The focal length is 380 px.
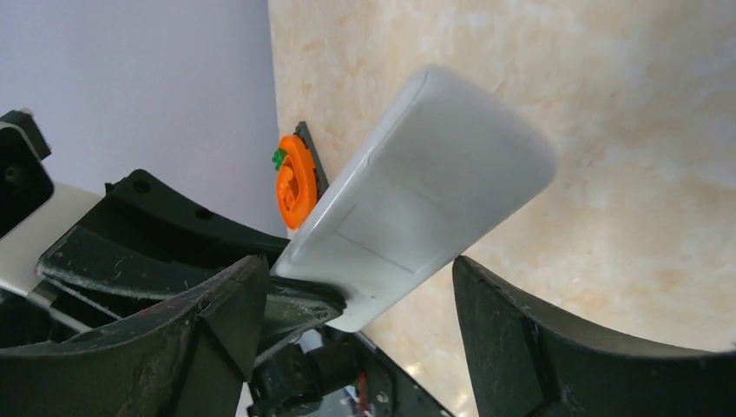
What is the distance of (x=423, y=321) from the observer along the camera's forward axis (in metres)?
0.39

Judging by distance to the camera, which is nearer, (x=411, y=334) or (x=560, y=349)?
(x=560, y=349)

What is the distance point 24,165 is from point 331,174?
36.3cm

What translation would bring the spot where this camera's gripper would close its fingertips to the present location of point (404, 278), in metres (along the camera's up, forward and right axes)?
(-0.006, -0.003, 0.018)

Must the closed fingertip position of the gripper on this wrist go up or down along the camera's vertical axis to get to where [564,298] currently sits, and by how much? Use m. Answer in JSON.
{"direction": "down", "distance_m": 0.038}

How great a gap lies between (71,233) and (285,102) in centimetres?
48.8

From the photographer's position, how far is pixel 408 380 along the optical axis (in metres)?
0.43

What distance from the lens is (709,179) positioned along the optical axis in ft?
0.58

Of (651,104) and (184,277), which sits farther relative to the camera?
(651,104)

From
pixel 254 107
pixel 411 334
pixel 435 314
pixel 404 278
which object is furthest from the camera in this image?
pixel 254 107

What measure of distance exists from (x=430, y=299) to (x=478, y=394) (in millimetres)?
258

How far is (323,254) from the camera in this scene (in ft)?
0.48

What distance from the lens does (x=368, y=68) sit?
395mm

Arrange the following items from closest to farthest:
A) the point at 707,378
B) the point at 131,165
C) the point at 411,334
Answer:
the point at 707,378 → the point at 411,334 → the point at 131,165

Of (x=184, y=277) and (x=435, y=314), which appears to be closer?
(x=184, y=277)

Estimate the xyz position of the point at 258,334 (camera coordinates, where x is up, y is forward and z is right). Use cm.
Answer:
(-4.4, 13.4, -4.0)

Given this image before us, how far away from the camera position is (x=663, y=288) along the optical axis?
0.20m

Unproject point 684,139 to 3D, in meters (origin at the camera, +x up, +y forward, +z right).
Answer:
(0.035, 0.181, 0.154)

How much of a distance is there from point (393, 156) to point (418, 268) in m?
0.05

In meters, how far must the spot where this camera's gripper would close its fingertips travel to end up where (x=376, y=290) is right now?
0.01

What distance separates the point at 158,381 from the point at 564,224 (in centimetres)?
23.9

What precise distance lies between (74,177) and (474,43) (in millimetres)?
601

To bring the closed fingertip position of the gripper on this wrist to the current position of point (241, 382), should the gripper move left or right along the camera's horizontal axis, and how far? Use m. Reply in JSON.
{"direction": "left", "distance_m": 0.037}

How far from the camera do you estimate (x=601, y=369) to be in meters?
0.06

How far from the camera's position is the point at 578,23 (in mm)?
213

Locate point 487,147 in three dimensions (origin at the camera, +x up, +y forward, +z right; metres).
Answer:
(0.018, 0.104, 0.033)

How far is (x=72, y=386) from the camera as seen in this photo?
51mm
